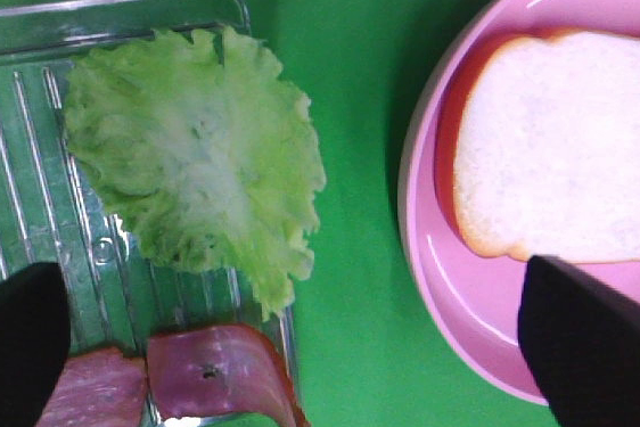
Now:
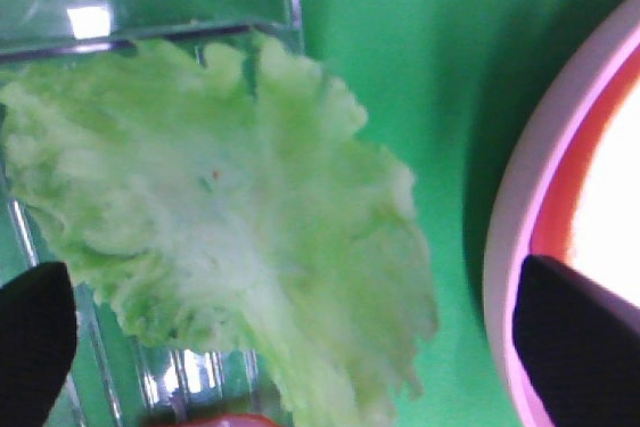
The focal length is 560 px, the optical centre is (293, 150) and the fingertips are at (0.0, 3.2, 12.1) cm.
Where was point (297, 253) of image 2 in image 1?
[253, 166]
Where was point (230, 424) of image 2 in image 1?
[218, 329]
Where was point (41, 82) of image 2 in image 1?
[98, 59]
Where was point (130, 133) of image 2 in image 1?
[148, 96]
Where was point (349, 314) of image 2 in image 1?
[281, 194]
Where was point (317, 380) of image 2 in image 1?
[269, 251]
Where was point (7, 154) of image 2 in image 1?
[65, 122]
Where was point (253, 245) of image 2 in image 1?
[227, 171]
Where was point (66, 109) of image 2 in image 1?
[110, 81]
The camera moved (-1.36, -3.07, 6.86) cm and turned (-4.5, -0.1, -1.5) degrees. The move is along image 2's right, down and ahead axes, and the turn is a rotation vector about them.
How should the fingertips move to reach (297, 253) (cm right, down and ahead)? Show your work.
Match in image 1: (253, 166)
Lens distortion: small
Without the rotation = (253, 166) rotated by (4.5, 0.1, 1.5) degrees = (254, 121)
Shift in y = 121 - 253 = -132 px
Pixels from centre = 121 - 150 = -29 px
Depth = (focal length × move down - pixels from centre × move ahead) / shift = (560 × (-3.07) - (-29) × 6.86) / (-132) = (-1719.2 - (-198.94)) / (-132) = -1520.26 / (-132) = 11.5 cm
Right of the camera = (x - centre x) × depth / focal length = (297 - 293) × 11.5 / 560 = 0.1 cm
Down from the camera = (y - centre y) × depth / focal length = (253 - 150) × 11.5 / 560 = 2.1 cm
From the fingertips = (right, down, depth) - fingertips = (0.1, 2.1, 11.5) - (0.0, 3.2, 12.1) = (0.1, -1.1, -0.6) cm
Between the fingers? maybe
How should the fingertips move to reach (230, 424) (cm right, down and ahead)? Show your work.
Match in image 1: (218, 329)
Lens distortion: small
Without the rotation = (218, 329) rotated by (4.5, 0.1, 1.5) degrees = (217, 280)
Shift in y = 280 - 424 = -144 px
Pixels from centre = 280 - 150 = 130 px
Depth = (focal length × move down - pixels from centre × move ahead) / shift = (560 × (-3.07) - 130 × 6.86) / (-144) = (-1719.2 - 891.8) / (-144) = -2611 / (-144) = 18.1 cm
Right of the camera = (x - centre x) × depth / focal length = (230 - 293) × 18.1 / 560 = -2.0 cm
Down from the camera = (y - centre y) × depth / focal length = (424 - 150) × 18.1 / 560 = 8.9 cm
From the fingertips = (right, down, depth) - fingertips = (-2.0, 8.9, 18.1) - (0.0, 3.2, 12.1) = (-2.0, 5.7, 6.0) cm
Between the fingers? no
